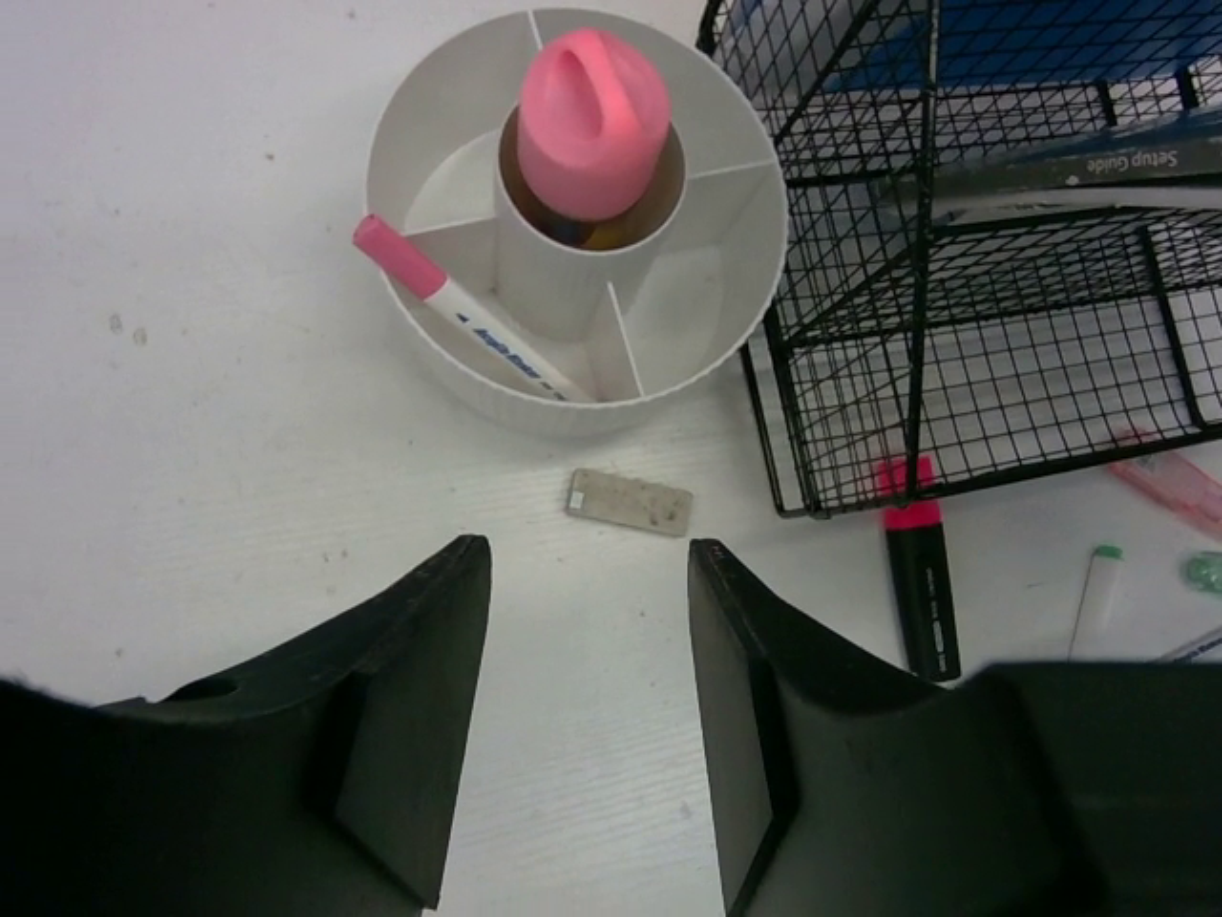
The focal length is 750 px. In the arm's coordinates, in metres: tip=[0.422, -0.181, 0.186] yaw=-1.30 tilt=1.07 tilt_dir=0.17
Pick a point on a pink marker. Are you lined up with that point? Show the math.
Pink marker: at (449, 295)
Spot straight below the gripper: (536, 578)
Offset right in the image ≈ -0.035 m
Offset up in the image ≈ 0.091 m
Image right, in the arm's axes = (cos(yaw), sin(yaw)) = (cos(-1.30), sin(-1.30)) = (0.267, -0.964)
Image up, in the arm's axes = (-sin(yaw), cos(yaw)) = (0.964, 0.267)
Move = offset right × image right + offset up × image up = -0.035 × (0.267, -0.964) + 0.091 × (0.964, 0.267) = (0.078, 0.058) m
Goal = tip + move = (0.422, -0.181) + (0.078, 0.058) = (0.500, -0.123) m
Length of the move = √(0.078² + 0.058²) = 0.097 m
Lined up (within 0.02 m)? 0.097 ≥ 0.02, so no
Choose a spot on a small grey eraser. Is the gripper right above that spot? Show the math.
Small grey eraser: at (631, 501)
Spot straight below the gripper: (536, 578)
Offset right in the image ≈ 0.040 m
Offset up in the image ≈ 0.033 m
Image right, in the arm's axes = (cos(yaw), sin(yaw)) = (cos(-1.30), sin(-1.30)) = (0.267, -0.964)
Image up, in the arm's axes = (-sin(yaw), cos(yaw)) = (0.964, 0.267)
Move = offset right × image right + offset up × image up = 0.040 × (0.267, -0.964) + 0.033 × (0.964, 0.267) = (0.042, -0.030) m
Goal = tip + move = (0.422, -0.181) + (0.042, -0.030) = (0.464, -0.211) m
Length of the move = √(0.042² + (-0.030)²) = 0.052 m
Lined up (within 0.02 m)? 0.052 ≥ 0.02, so no
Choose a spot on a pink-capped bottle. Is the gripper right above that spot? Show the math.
Pink-capped bottle: at (594, 125)
Spot straight below the gripper: (536, 578)
Offset right in the image ≈ 0.005 m
Offset up in the image ≈ 0.112 m
Image right, in the arm's axes = (cos(yaw), sin(yaw)) = (cos(-1.30), sin(-1.30)) = (0.267, -0.964)
Image up, in the arm's axes = (-sin(yaw), cos(yaw)) = (0.964, 0.267)
Move = offset right × image right + offset up × image up = 0.005 × (0.267, -0.964) + 0.112 × (0.964, 0.267) = (0.109, 0.025) m
Goal = tip + move = (0.422, -0.181) + (0.109, 0.025) = (0.531, -0.156) m
Length of the move = √(0.109² + 0.025²) = 0.112 m
Lined up (within 0.02 m)? 0.112 ≥ 0.02, so no
